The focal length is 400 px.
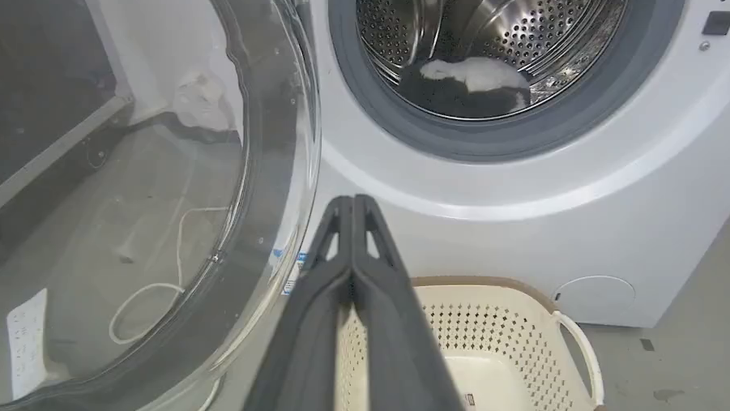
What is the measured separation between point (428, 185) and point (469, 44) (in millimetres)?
346

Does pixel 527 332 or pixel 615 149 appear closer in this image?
pixel 615 149

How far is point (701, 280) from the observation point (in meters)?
0.71

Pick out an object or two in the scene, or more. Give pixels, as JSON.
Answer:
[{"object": "washing machine door", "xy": [85, 169]}]

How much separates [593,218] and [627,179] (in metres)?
0.06

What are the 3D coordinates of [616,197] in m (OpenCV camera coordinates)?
(0.297, -0.009, 0.470)

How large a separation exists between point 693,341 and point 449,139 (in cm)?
53.2

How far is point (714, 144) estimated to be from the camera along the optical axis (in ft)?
1.35

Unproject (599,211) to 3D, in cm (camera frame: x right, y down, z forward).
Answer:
(28.5, 0.7, 48.8)

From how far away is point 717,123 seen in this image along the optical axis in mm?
396

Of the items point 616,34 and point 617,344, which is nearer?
point 616,34

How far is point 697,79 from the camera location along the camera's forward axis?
1.274ft

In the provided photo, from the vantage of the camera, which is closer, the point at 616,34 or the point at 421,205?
the point at 616,34

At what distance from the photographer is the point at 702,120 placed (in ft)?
1.32

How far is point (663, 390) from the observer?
576mm

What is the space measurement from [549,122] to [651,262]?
0.25 meters

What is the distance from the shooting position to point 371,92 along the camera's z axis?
45.3cm

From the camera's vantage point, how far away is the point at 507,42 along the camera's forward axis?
649 millimetres
